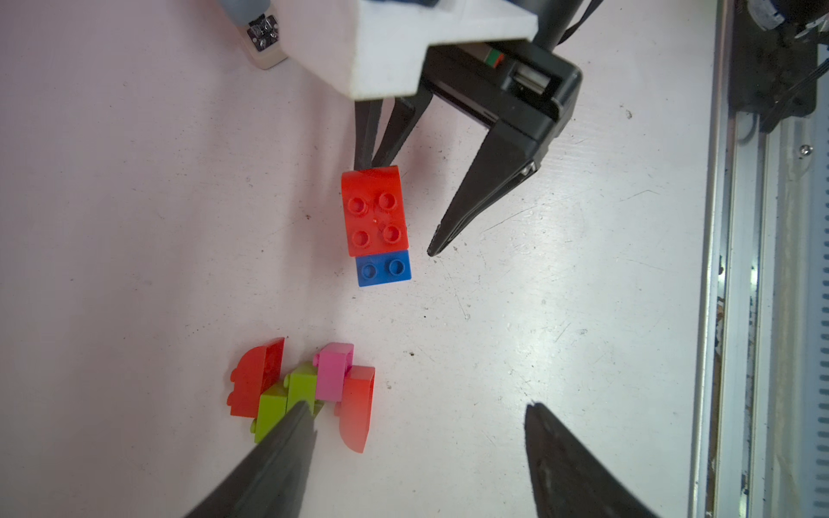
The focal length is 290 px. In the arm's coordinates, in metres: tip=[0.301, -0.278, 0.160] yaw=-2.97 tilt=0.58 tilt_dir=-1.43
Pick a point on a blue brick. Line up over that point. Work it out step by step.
Blue brick: at (381, 268)
Where the gripper would land: (411, 340)
Error right in the image: about -0.018 m
Error up in the image: about 0.051 m
Image right, in the arm's axes = (cos(yaw), sin(yaw)) = (cos(-2.97), sin(-2.97)) = (-0.985, -0.171)
Image up, in the arm's axes = (-sin(yaw), cos(yaw)) = (0.171, -0.985)
Move = error right * image right + error up * image up = -0.018 * (-0.985, -0.171) + 0.051 * (0.171, -0.985) = (0.026, -0.047) m
Goal = tip + move = (0.301, -0.278) + (0.026, -0.047) = (0.327, -0.325) m
Length of the move = sqrt(0.026^2 + (-0.047)^2) = 0.054 m
Lined up before the move (within 0.02 m)? 0.054 >= 0.02, so no
